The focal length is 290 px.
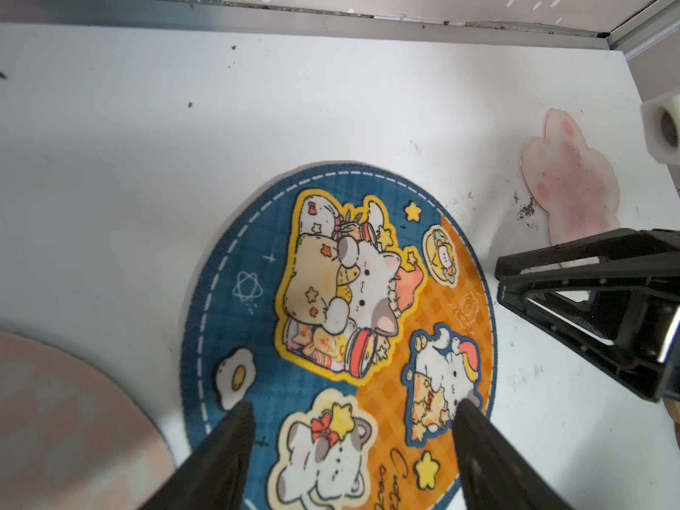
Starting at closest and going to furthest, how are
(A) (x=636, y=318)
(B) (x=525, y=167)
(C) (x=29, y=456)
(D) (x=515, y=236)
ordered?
(C) (x=29, y=456) → (A) (x=636, y=318) → (D) (x=515, y=236) → (B) (x=525, y=167)

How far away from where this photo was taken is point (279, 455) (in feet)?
0.41

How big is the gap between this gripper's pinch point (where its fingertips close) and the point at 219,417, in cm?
5.8

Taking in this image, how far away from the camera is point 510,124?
0.781ft

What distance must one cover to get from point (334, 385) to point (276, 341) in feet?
0.11

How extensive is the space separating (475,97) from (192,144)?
212mm

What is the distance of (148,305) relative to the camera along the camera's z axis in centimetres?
11.7

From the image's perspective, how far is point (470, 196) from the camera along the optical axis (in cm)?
20.3

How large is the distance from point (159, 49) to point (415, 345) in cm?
18.8

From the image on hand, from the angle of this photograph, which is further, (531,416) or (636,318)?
(531,416)

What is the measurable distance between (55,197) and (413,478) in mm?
195

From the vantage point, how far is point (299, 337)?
5.35 inches

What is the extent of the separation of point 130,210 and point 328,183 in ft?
0.29

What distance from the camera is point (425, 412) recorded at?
0.16 meters

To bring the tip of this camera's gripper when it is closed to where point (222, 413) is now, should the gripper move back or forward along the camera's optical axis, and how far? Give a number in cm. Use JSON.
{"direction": "forward", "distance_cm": 2.3}

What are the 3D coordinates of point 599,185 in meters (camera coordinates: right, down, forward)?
(0.265, -0.066, 0.280)

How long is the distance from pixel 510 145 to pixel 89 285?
0.28 metres

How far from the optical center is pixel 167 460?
0.11 metres

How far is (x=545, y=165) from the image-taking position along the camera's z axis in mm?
247

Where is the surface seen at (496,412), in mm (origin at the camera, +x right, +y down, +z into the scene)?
(99, 93, 179)

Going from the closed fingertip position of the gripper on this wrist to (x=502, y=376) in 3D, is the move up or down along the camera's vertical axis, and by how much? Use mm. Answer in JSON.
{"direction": "down", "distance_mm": 26}

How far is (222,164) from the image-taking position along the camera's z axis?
137 millimetres

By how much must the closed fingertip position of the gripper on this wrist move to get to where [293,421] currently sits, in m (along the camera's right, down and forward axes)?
(-0.025, 0.020, 0.033)

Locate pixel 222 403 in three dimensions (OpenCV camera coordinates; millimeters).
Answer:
(-47, 56, 119)

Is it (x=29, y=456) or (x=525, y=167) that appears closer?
(x=29, y=456)

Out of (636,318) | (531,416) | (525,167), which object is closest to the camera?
(636,318)

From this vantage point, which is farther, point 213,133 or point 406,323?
point 406,323
